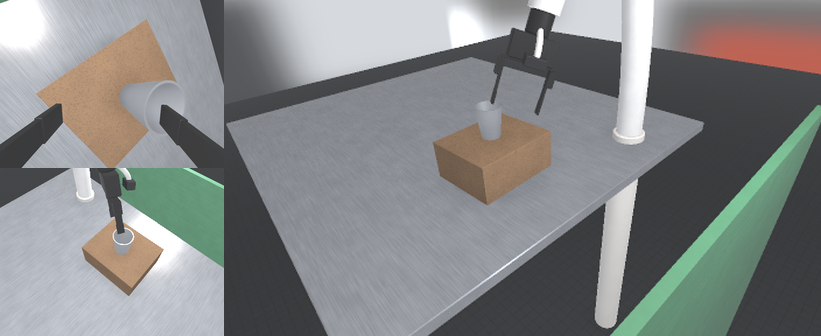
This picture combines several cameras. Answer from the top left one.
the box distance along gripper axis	6.3 cm.
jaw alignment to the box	Left: 1.5 cm; up: 1.1 cm.
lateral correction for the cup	Right.
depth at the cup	16.3 cm.
